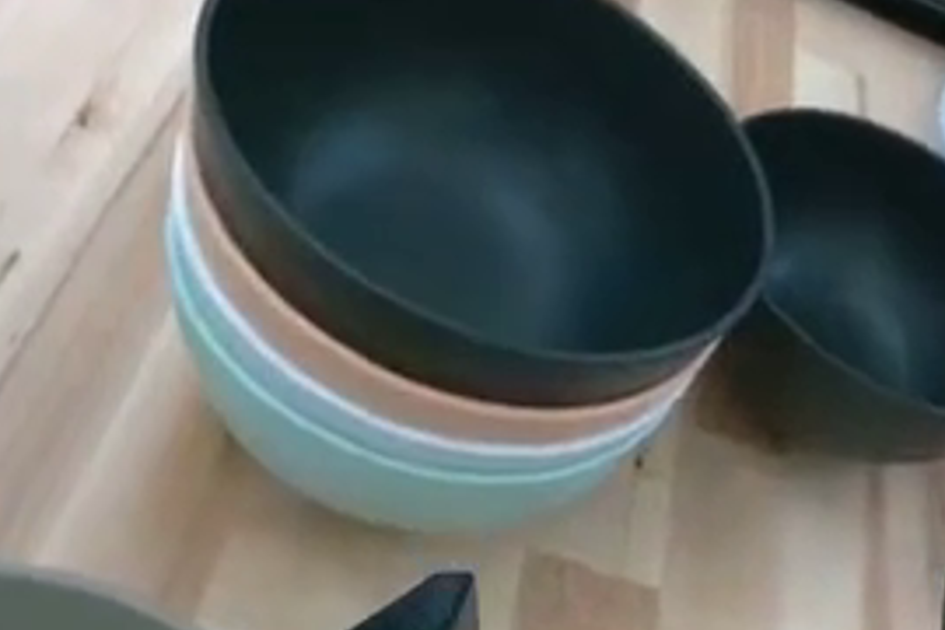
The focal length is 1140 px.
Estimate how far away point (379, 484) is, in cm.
28.0
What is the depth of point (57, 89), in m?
0.407
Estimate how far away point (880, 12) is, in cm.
68.4
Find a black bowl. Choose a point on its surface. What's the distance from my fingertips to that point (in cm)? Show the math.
Where the fingertips would meet: pixel (707, 618), depth: about 11.0 cm
Black bowl: pixel (477, 162), depth: about 35.0 cm
Ahead = object depth - fingertip depth = 35.0 - 11.0 = 24.0 cm
Right of the fingertips: about -4.8 cm
Down from the fingertips: about -9.9 cm
Straight-line distance = sqrt(ahead^2 + right^2 + down^2) = sqrt(24.0^2 + (-4.8)^2 + (-9.9)^2) = 26.4 cm
